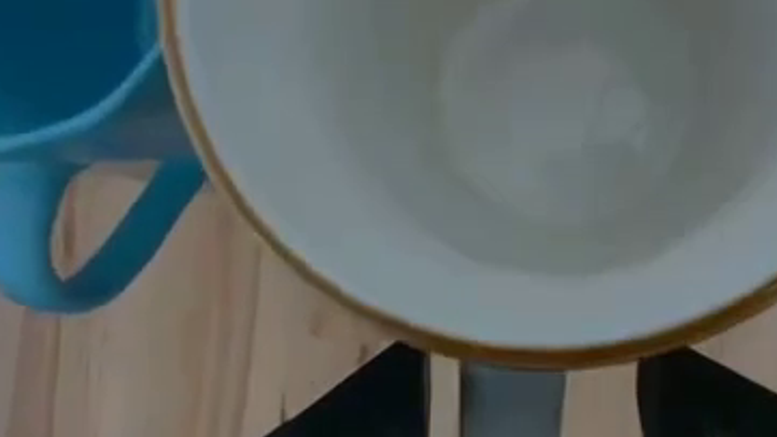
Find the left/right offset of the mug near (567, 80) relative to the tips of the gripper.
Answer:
Right 3 millimetres
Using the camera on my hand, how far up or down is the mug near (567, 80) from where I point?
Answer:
Up 43 millimetres
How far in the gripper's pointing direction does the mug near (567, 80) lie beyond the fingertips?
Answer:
15 millimetres
